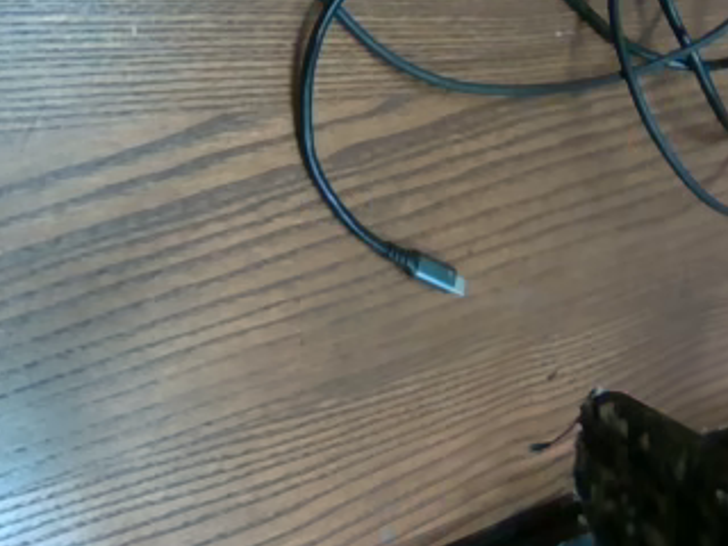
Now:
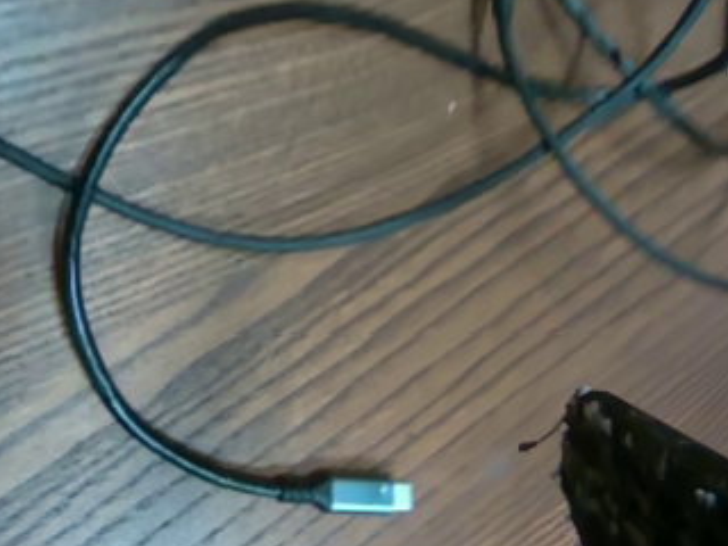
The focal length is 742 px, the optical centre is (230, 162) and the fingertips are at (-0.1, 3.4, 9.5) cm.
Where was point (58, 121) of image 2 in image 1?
out of view
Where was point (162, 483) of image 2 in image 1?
[315, 217]
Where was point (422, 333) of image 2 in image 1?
[497, 183]
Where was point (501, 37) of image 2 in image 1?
out of view
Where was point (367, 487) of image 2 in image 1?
[440, 269]
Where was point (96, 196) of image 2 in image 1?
[337, 9]
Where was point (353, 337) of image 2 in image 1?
[455, 168]
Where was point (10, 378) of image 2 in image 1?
[250, 108]
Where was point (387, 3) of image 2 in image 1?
out of view
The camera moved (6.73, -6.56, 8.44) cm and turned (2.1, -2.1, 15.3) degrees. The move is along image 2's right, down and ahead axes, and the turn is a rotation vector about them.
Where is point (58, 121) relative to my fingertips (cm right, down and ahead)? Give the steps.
Match in image 1: out of view, so can't triangulate
Depth ≈ 18.8 cm
Right of the camera = (x - centre x) * depth / focal length = (58 - 230) * 18.8 / 742 = -4.4 cm
Down from the camera = (y - centre y) * depth / focal length = (121 - 162) * 18.8 / 742 = -1.0 cm
From the fingertips = (right, down, depth) - fingertips = (-4.4, -1.0, 18.8) - (-0.1, 3.4, 9.5) = (-4.3, -4.4, 9.3) cm
If I closed now, would that point be between the fingertips? no
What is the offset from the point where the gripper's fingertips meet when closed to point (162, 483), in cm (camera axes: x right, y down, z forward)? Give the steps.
Match in image 1: (315, 217)
Lens distortion: small
Without the rotation = (315, 217) rotated by (-2.1, 2.1, -15.3) degrees = (358, 216)
Parallax in y = 216 - 483 = -267 px
Pixels from centre = 216 - 162 = 54 px
Depth = (focal length * move down - pixels from centre * move ahead) / parallax = (742 * (-6.56) - 54 * 8.44) / (-267) = (-4867.52 - 455.76) / (-267) = -5323.28 / (-267) = 19.9 cm
Right of the camera = (x - centre x) * depth / focal length = (162 - 230) * 19.9 / 742 = -1.8 cm
Down from the camera = (y - centre y) * depth / focal length = (483 - 162) * 19.9 / 742 = 8.6 cm
From the fingertips = (right, down, depth) - fingertips = (-1.8, 8.6, 19.9) - (-0.1, 3.4, 9.5) = (-1.7, 5.2, 10.4) cm
If I closed now, would that point be between the fingertips? no
